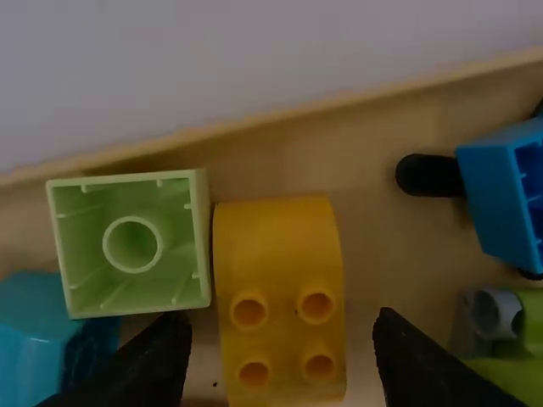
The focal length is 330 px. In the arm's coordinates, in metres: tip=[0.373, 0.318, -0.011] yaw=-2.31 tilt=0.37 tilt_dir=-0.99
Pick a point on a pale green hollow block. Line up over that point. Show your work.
Pale green hollow block: pixel (132, 242)
Where the gripper would land: (280, 326)
Gap right in the picture ≈ -0.037 m
Gap up in the picture ≈ 0.026 m
Picture right, in the arm's axes = (cos(yaw), sin(yaw)) = (cos(-2.31), sin(-2.31)) = (-0.674, -0.739)
Picture up, in the arm's axes = (-sin(yaw), cos(yaw)) = (0.739, -0.674)
Move = gap right * picture right + gap up * picture up = -0.037 * (-0.674, -0.739) + 0.026 * (0.739, -0.674) = (0.044, 0.010) m
Goal = tip + move = (0.373, 0.318) + (0.044, 0.010) = (0.417, 0.328) m
Distance to move = sqrt(0.044^2 + 0.010^2) = 0.045 m
Lined up before moving (within 0.02 m)? 0.045 >= 0.02, so no
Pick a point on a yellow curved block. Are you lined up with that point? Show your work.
Yellow curved block: pixel (278, 281)
Where the gripper would land: (280, 326)
Gap right in the picture ≈ -0.001 m
Gap up in the picture ≈ 0.016 m
Picture right, in the arm's axes = (cos(yaw), sin(yaw)) = (cos(-2.31), sin(-2.31)) = (-0.674, -0.739)
Picture up, in the arm's axes = (-sin(yaw), cos(yaw)) = (0.739, -0.674)
Move = gap right * picture right + gap up * picture up = -0.001 * (-0.674, -0.739) + 0.016 * (0.739, -0.674) = (0.012, -0.010) m
Goal = tip + move = (0.373, 0.318) + (0.012, -0.010) = (0.385, 0.308) m
Distance to move = sqrt(0.012^2 + (-0.010)^2) = 0.016 m
Lined up (within 0.02 m)? 0.016 < 0.02, so yes
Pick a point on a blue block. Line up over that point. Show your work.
Blue block: pixel (501, 195)
Where the gripper would land: (280, 326)
Gap right in the picture ≈ 0.053 m
Gap up in the picture ≈ 0.038 m
Picture right, in the arm's axes = (cos(yaw), sin(yaw)) = (cos(-2.31), sin(-2.31)) = (-0.674, -0.739)
Picture up, in the arm's axes = (-sin(yaw), cos(yaw)) = (0.739, -0.674)
Move = gap right * picture right + gap up * picture up = 0.053 * (-0.674, -0.739) + 0.038 * (0.739, -0.674) = (-0.008, -0.065) m
Goal = tip + move = (0.373, 0.318) + (-0.008, -0.065) = (0.365, 0.253) m
Distance to move = sqrt((-0.008)^2 + (-0.065)^2) = 0.065 m
Lined up before moving (within 0.02 m)? 0.065 >= 0.02, so no
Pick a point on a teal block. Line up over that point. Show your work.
Teal block: pixel (35, 340)
Where the gripper would land: (280, 326)
Gap right in the picture ≈ -0.055 m
Gap up in the picture ≈ 0.008 m (measured in the arm's xy plane; from this camera angle, the point appears below the landing spot)
Picture right, in the arm's axes = (cos(yaw), sin(yaw)) = (cos(-2.31), sin(-2.31)) = (-0.674, -0.739)
Picture up, in the arm's axes = (-sin(yaw), cos(yaw)) = (0.739, -0.674)
Move = gap right * picture right + gap up * picture up = -0.055 * (-0.674, -0.739) + 0.008 * (0.739, -0.674) = (0.043, 0.035) m
Goal = tip + move = (0.373, 0.318) + (0.043, 0.035) = (0.416, 0.353) m
Distance to move = sqrt(0.043^2 + 0.035^2) = 0.055 m
Lined up before moving (within 0.02 m)? 0.055 >= 0.02, so no
